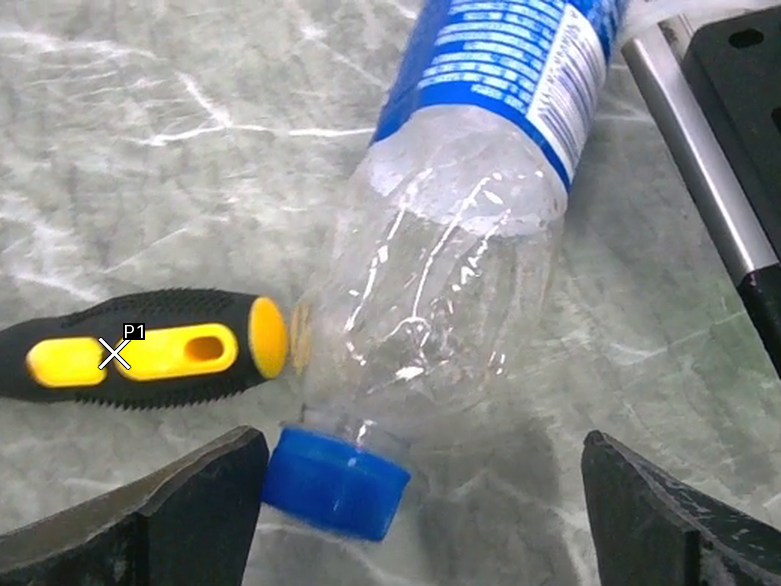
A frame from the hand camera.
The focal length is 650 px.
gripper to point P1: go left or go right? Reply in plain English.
Left, as far as I can tell.
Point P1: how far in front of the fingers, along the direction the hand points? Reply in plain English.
0.7 inches forward.
